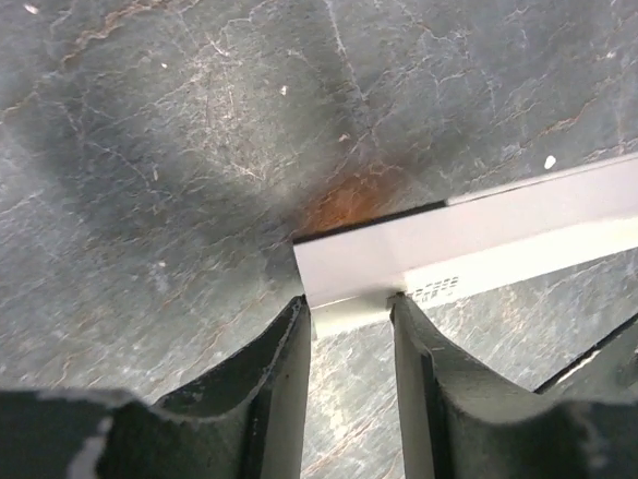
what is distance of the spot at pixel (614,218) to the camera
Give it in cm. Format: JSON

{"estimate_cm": 14.4}

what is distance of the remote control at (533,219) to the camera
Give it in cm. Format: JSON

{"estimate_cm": 14.4}

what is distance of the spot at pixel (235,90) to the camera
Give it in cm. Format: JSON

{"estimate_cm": 13.7}

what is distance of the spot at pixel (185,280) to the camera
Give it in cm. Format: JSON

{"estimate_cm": 15.1}

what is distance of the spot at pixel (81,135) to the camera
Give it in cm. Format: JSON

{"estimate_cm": 12.4}

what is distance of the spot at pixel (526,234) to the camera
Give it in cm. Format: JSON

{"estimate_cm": 14.3}

